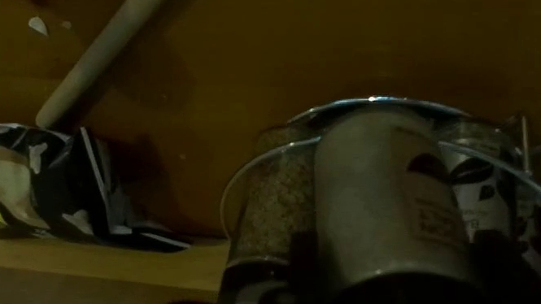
Looking at this photo, what's the depth of the pale jar located at column 381, row 196? -> 16.2 centimeters.
Tell which is farther away: the surface at column 341, row 38 or the labelled jar located at column 474, row 177. -> The surface at column 341, row 38.
So how far away from us is the tan-filled jar located at column 278, row 209 in this picture? -> 25.6 centimeters.
